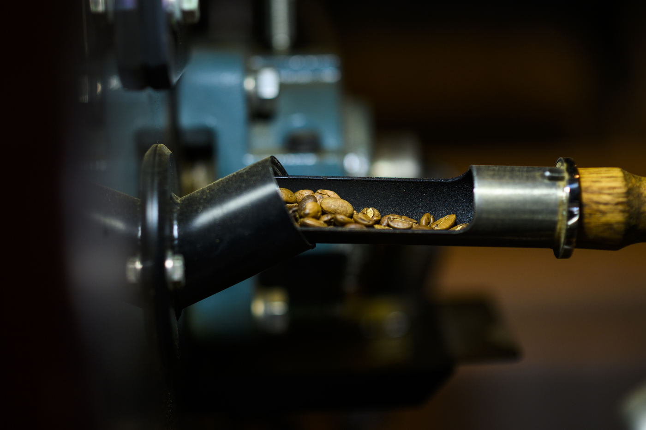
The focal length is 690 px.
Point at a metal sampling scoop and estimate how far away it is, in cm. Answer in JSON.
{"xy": [469, 200], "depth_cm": 25.1}
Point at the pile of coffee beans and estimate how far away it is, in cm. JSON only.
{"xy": [352, 219], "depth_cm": 24.8}
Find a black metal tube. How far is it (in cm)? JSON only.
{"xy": [234, 230], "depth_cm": 24.2}
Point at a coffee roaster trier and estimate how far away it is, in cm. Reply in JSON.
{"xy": [269, 234], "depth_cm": 23.9}
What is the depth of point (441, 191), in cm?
25.1
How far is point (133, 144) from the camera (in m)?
0.293
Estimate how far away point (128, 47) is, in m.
0.270
